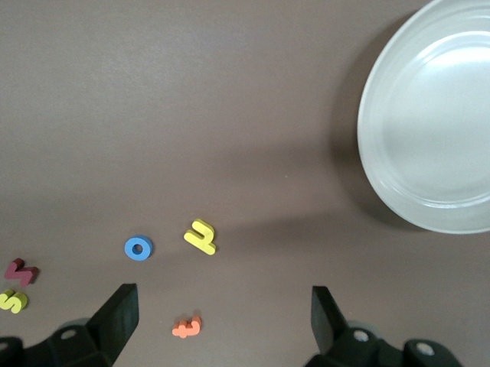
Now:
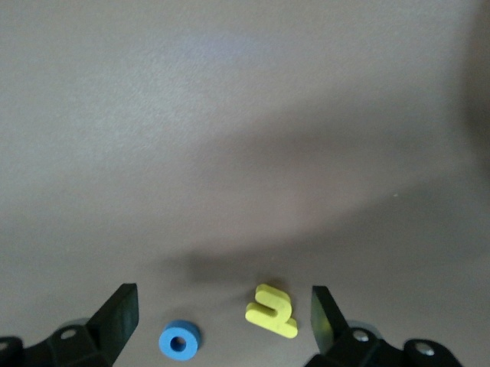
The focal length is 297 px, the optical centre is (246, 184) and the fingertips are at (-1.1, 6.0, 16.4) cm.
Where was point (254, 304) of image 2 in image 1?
[191, 229]
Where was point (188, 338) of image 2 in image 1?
[144, 246]
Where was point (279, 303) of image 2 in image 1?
[206, 231]
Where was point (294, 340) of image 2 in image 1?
[212, 257]
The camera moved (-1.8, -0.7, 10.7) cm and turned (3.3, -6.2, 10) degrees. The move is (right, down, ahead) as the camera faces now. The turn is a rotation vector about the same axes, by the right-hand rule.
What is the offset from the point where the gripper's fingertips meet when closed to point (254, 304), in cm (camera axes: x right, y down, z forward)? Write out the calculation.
Same point in image 1: (191, 229)
Lens distortion: small
Corrected for the turn = (191, 229) rotated by (-3.3, 6.2, -10) degrees = (233, 252)
Parallax in y = 252 - 304 = -52 px
Pixels from centre = 252 - 184 = 68 px
Depth = (focal length * move down - pixels from centre * move ahead) / parallax = (297 * (-0.7) - 68 * 10.7) / (-52) = (-207.9 - 727.6) / (-52) = -935.5 / (-52) = 18.0 cm
Right of the camera = (x - centre x) * depth / focal length = (254 - 246) * 18.0 / 297 = 0.5 cm
Down from the camera = (y - centre y) * depth / focal length = (304 - 184) * 18.0 / 297 = 7.3 cm
Offset = (right, down, depth) - fingertips = (0.5, 7.3, 18.0) - (-1.1, 6.0, 16.4) = (1.6, 1.3, 1.6) cm
Between the fingers? maybe
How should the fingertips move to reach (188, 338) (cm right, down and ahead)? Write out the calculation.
Same point in image 1: (144, 246)
Lens distortion: small
Corrected for the turn = (144, 246) rotated by (-3.3, 6.2, -10) degrees = (191, 276)
Parallax in y = 276 - 338 = -62 px
Pixels from centre = 276 - 184 = 92 px
Depth = (focal length * move down - pixels from centre * move ahead) / parallax = (297 * (-0.7) - 92 * 10.7) / (-62) = (-207.9 - 984.4) / (-62) = -1192.3 / (-62) = 19.2 cm
Right of the camera = (x - centre x) * depth / focal length = (188 - 246) * 19.2 / 297 = -3.7 cm
Down from the camera = (y - centre y) * depth / focal length = (338 - 184) * 19.2 / 297 = 10.0 cm
Offset = (right, down, depth) - fingertips = (-3.7, 10.0, 19.2) - (-1.1, 6.0, 16.4) = (-2.6, 4.0, 2.8) cm
Between the fingers? no
